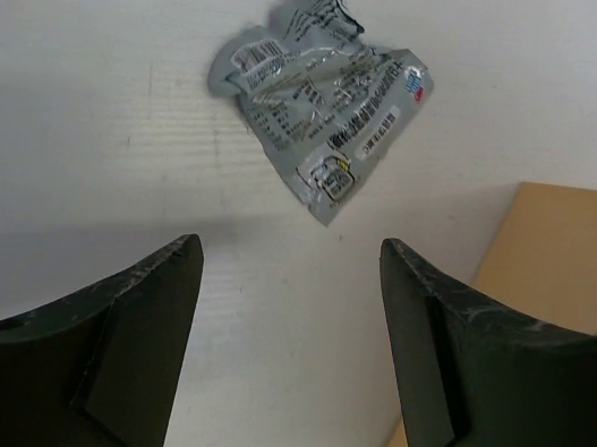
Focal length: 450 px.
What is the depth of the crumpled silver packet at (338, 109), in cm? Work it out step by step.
Actual span: about 8.1 cm
Edges: (257, 26), (383, 155)
Span in pixels = sqrt((383 - 257)^2 + (155 - 26)^2) = 180 px
Distance from the camera = focal length * actual span / span in pixels = 450 * 8.1 / 180 = 20.2 cm
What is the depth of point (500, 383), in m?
0.057
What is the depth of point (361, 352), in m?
0.232
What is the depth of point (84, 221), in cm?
16.8
